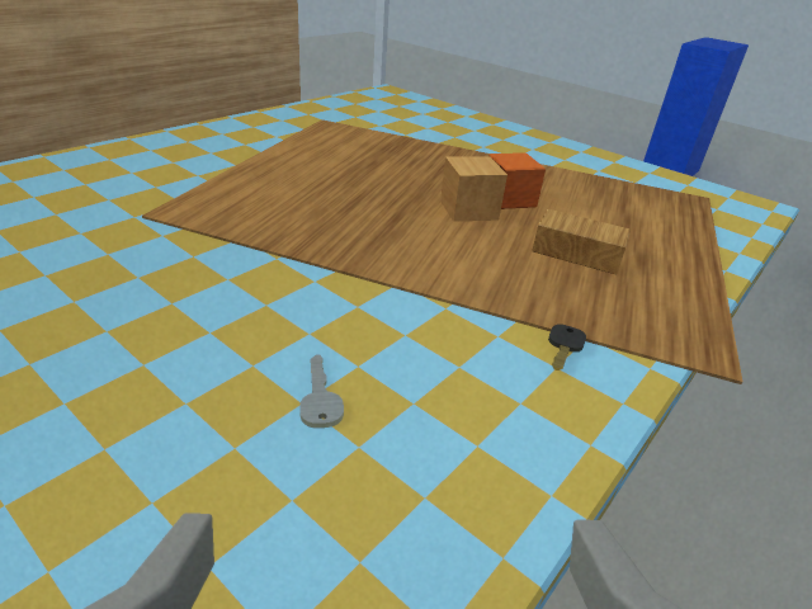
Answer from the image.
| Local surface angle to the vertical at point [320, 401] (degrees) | 90 degrees |
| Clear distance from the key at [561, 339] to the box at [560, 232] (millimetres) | 81 mm |
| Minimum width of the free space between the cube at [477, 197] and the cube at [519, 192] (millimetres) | 6 mm |
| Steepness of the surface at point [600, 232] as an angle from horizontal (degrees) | 1 degree |
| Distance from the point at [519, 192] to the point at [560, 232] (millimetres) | 80 mm |
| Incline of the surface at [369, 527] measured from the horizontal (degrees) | 0 degrees |
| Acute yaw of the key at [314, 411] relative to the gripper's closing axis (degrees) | 80 degrees |
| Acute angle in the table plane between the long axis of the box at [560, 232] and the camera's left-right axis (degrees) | 25 degrees |
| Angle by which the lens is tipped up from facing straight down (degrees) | 55 degrees |
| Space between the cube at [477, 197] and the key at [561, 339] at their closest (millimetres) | 138 mm |
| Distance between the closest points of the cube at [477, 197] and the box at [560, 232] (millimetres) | 36 mm |
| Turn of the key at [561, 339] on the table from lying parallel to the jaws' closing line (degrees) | 66 degrees |
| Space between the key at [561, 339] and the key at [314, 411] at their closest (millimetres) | 113 mm |
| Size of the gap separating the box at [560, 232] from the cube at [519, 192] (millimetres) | 46 mm |
